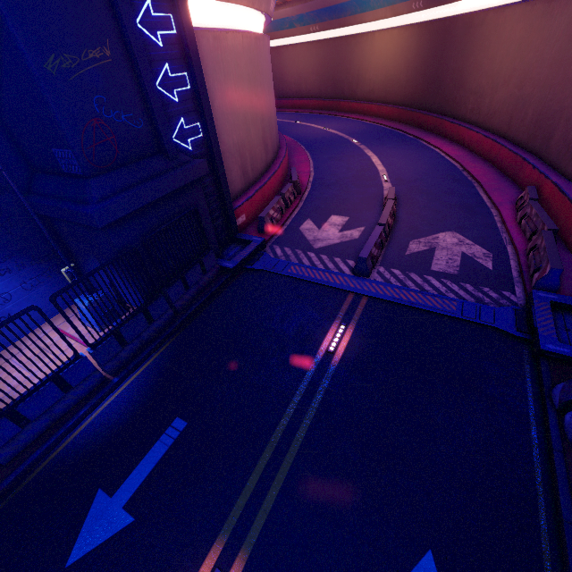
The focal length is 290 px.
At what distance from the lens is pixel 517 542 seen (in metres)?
4.82

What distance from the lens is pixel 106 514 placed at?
5691 mm

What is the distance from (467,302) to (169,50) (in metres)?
12.1

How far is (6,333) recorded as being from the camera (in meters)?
9.26

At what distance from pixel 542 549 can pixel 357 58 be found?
42176 millimetres

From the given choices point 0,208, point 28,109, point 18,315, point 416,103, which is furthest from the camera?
point 416,103

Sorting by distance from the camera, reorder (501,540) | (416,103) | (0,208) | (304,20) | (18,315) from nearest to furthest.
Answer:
(501,540), (18,315), (0,208), (416,103), (304,20)

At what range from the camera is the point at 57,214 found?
819 cm

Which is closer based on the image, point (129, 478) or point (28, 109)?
point (129, 478)

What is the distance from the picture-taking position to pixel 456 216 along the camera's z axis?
44.6 ft

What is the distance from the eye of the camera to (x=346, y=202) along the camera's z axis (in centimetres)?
1603

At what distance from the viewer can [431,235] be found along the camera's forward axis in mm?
12523

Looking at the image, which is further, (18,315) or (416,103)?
(416,103)

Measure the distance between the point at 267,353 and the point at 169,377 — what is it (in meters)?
2.83

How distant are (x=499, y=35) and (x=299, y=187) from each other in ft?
51.8

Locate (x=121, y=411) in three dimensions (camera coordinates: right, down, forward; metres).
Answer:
(-4.24, 3.25, 7.39)

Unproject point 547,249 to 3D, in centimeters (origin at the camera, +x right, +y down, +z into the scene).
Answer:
(849, -118, 929)

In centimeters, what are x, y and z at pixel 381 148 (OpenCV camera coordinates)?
(781, -1125, 2345)

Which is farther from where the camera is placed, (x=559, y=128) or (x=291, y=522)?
(x=559, y=128)

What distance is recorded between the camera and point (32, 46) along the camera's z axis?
6098 millimetres

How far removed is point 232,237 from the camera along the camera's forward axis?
43.6ft

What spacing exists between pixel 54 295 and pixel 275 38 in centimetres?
4903

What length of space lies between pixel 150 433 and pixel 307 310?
5.56m
